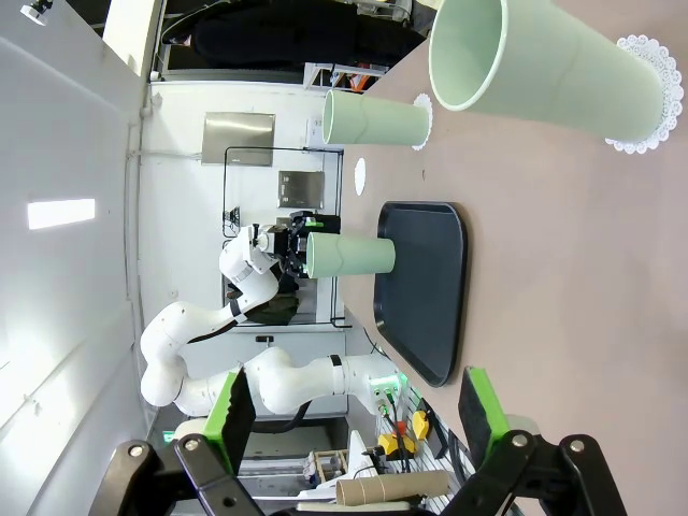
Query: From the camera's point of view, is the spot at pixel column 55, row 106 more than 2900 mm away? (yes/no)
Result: No
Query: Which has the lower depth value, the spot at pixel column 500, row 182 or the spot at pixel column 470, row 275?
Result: The spot at pixel column 500, row 182
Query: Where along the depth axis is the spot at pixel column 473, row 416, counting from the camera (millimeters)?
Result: 115 mm
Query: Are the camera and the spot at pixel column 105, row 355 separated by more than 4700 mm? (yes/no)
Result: No
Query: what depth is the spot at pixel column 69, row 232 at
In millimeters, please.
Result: 2348 mm
